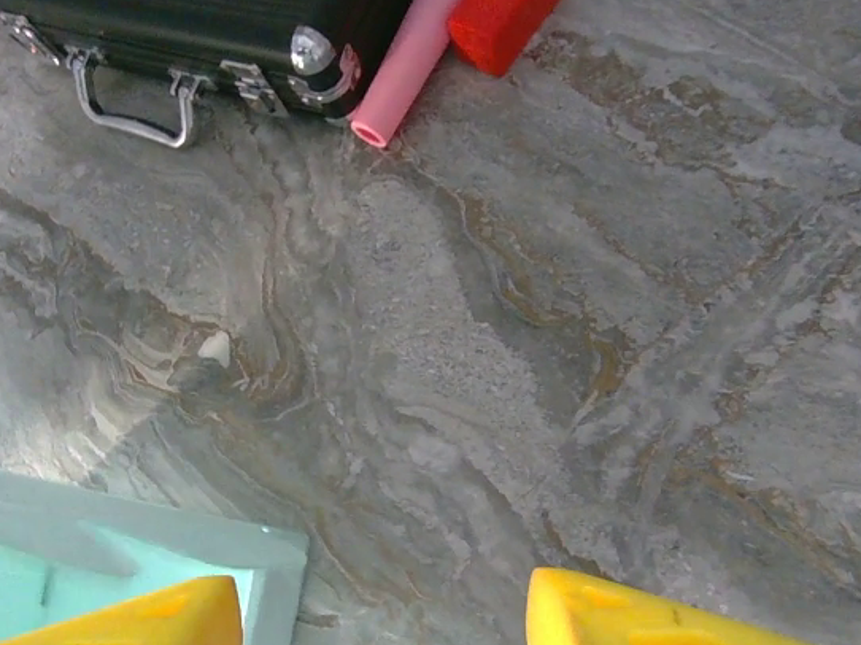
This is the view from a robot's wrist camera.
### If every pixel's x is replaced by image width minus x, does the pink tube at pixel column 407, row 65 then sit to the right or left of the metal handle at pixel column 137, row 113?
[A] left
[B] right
[A] left

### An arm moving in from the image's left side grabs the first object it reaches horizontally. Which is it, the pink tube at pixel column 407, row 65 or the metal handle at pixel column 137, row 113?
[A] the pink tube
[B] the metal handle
[B] the metal handle

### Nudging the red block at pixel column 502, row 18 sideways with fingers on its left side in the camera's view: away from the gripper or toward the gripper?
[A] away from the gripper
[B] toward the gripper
[A] away from the gripper

